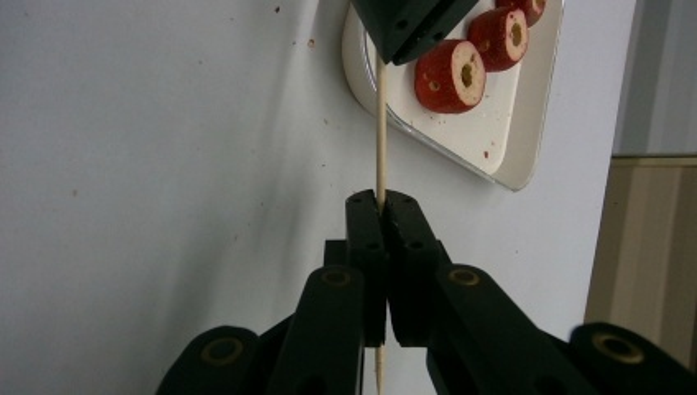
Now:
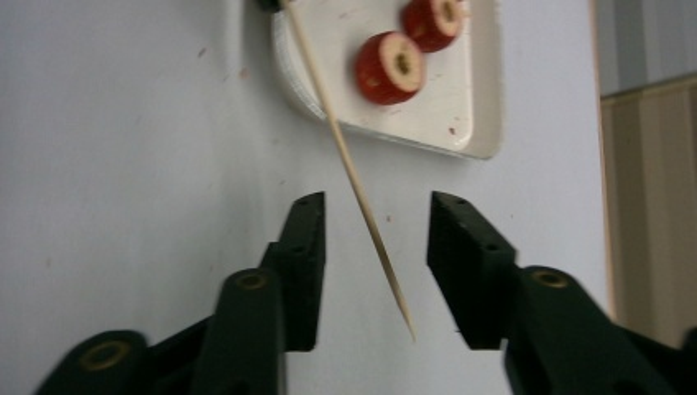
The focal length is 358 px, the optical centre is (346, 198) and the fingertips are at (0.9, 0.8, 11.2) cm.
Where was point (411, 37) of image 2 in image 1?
[478, 51]
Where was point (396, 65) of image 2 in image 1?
[461, 74]
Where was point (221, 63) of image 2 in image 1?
[293, 26]
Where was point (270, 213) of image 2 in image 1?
[306, 193]
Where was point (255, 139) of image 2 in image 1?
[308, 113]
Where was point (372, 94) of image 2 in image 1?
[429, 98]
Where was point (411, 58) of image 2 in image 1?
[474, 72]
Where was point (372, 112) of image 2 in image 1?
[422, 116]
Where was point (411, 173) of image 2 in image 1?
[439, 187]
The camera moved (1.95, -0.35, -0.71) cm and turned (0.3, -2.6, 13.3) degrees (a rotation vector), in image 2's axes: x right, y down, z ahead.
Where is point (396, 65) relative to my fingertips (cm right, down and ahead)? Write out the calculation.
Same point in image 1: (461, 74)
Lens distortion: small
With the camera's turn undone = (461, 74) rotated by (-0.3, 2.6, -13.3) degrees = (447, 49)
Parallax in x = 447 − 396 = 51 px
Pixels from centre = 447 − 346 = 101 px
Depth = (focal length × move right − pixels from centre × move ahead) / parallax = (358 × 1.95 − 101 × (-0.71)) / 51 = (698.1 − (-71.71)) / 51 = 769.81 / 51 = 15.1 cm
Right of the camera = (x − centre x) × depth / focal length = (396 − 346) × 15.1 / 358 = 2.1 cm
Down from the camera = (y − centre y) × depth / focal length = (65 − 198) × 15.1 / 358 = -5.6 cm
From the fingertips = (right, down, depth) − fingertips = (2.1, -5.6, 15.1) − (0.9, 0.8, 11.2) = (1.2, -6.4, 3.9) cm
Between the fingers? no
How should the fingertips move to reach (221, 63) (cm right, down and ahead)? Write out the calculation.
Same point in image 1: (293, 26)
Lens distortion: small
With the camera's turn undone = (293, 26) rotated by (-0.3, 2.6, -13.3) degrees = (272, 44)
Parallax in x = 272 − 221 = 51 px
Pixels from centre = 272 − 346 = -74 px
Depth = (focal length × move right − pixels from centre × move ahead) / parallax = (358 × 1.95 − (-74) × (-0.71)) / 51 = (698.1 − 52.54) / 51 = 645.56 / 51 = 12.7 cm
Right of the camera = (x − centre x) × depth / focal length = (221 − 346) × 12.7 / 358 = -4.4 cm
Down from the camera = (y − centre y) × depth / focal length = (63 − 198) × 12.7 / 358 = -4.8 cm
From the fingertips = (right, down, depth) − fingertips = (-4.4, -4.8, 12.7) − (0.9, 0.8, 11.2) = (-5.3, -5.6, 1.5) cm
Between the fingers? no
